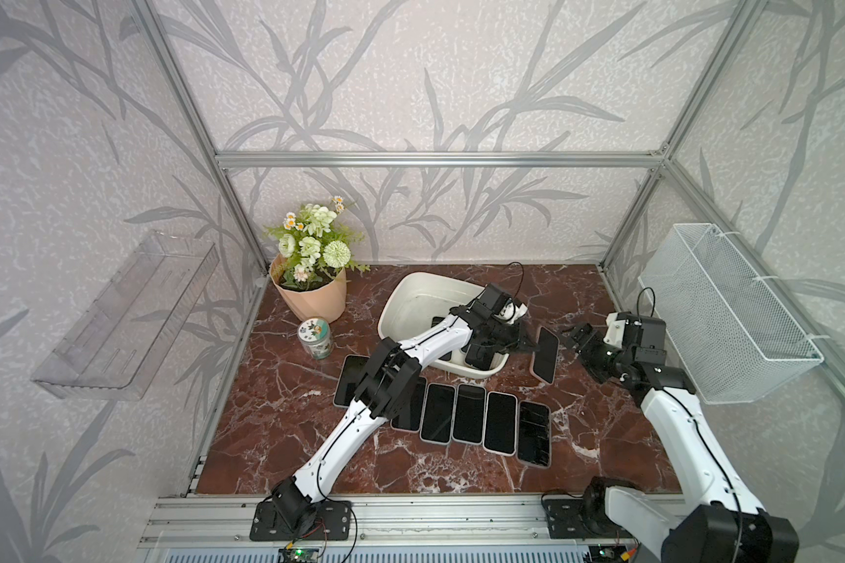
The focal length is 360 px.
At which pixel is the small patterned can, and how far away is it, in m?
(315, 335), 0.949 m
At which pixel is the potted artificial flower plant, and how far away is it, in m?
(309, 273), 0.951 m
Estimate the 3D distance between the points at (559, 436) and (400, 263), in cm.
71.7
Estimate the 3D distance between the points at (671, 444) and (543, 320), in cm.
60.3
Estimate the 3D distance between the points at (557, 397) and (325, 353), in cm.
63.2
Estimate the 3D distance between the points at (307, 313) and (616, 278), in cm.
102.0
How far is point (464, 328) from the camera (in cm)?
75.9
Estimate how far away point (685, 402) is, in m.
0.523
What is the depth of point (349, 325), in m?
1.073
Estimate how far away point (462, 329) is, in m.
0.754
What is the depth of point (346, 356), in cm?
99.2
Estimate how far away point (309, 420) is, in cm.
88.9
